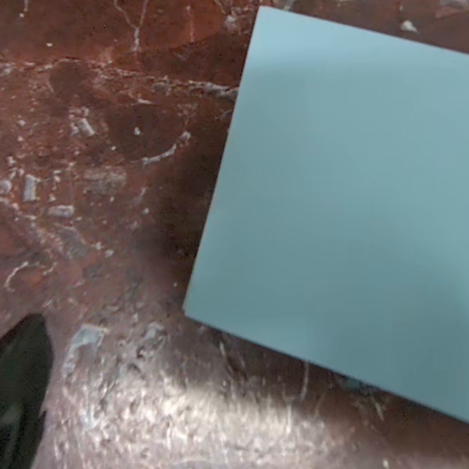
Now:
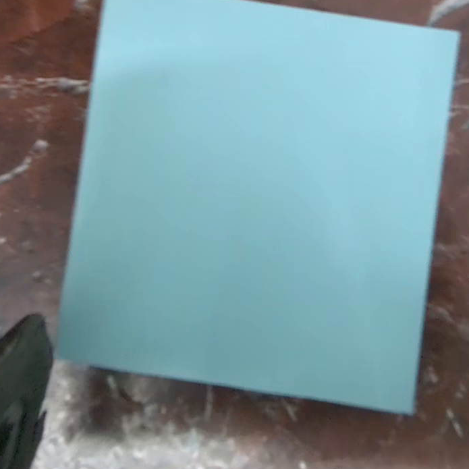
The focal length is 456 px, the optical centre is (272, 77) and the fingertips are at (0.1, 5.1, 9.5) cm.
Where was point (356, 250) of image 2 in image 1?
[454, 267]
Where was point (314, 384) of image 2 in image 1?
[402, 382]
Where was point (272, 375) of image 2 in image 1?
[363, 366]
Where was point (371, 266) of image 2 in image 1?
[468, 283]
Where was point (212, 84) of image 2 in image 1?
[338, 99]
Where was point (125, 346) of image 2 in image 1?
[241, 315]
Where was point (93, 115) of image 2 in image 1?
[236, 114]
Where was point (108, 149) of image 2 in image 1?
[245, 144]
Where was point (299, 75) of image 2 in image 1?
[415, 101]
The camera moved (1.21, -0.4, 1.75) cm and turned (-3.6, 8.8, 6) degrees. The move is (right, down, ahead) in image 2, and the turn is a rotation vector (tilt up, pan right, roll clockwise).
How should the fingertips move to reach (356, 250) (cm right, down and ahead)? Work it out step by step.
In image 1: (454, 267)
Lens distortion: small
Without the rotation = (454, 267) rotated by (3.6, -8.8, -6) degrees = (390, 211)
Disparity in y = 211 - 250 = -39 px
Pixels from centre = 211 - 77 = 134 px
Depth = (focal length · move down - pixels from centre · move ahead) / disparity = (456 · (-0.4) - 134 · 1.75) / (-39) = (-182.4 - 234.5) / (-39) = -416.9 / (-39) = 10.7 cm
Right of the camera ≈ 2.0 cm
Down from the camera ≈ 3.8 cm
From the fingertips = (right, down, depth) - fingertips = (2.0, 3.8, 10.7) - (0.1, 5.1, 9.5) = (1.9, -1.3, 1.2) cm
Between the fingers? no
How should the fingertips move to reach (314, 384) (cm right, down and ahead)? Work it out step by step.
In image 1: (402, 382)
Lens distortion: small
Without the rotation = (402, 382) rotated by (3.6, -8.8, -6) degrees = (353, 322)
Disparity in y = 322 - 384 = -62 px
Pixels from centre = 322 - 77 = 245 px
Depth = (focal length · move down - pixels from centre · move ahead) / disparity = (456 · (-0.4) - 245 · 1.75) / (-62) = (-182.4 - 428.75) / (-62) = -611.15 / (-62) = 9.9 cm
Right of the camera ≈ 0.9 cm
Down from the camera ≈ 6.2 cm
From the fingertips = (right, down, depth) - fingertips = (0.9, 6.2, 9.9) - (0.1, 5.1, 9.5) = (0.8, 1.1, 0.4) cm
Between the fingers? maybe
